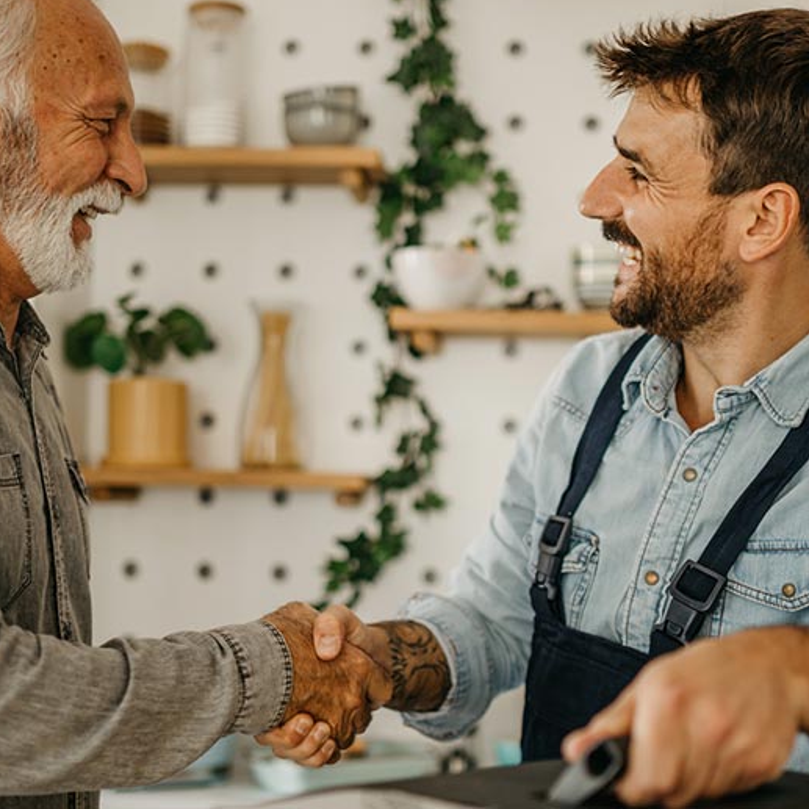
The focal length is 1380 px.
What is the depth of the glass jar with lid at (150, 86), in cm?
296.1
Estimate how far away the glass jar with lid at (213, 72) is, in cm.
303.1
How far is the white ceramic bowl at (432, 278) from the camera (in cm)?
285.0
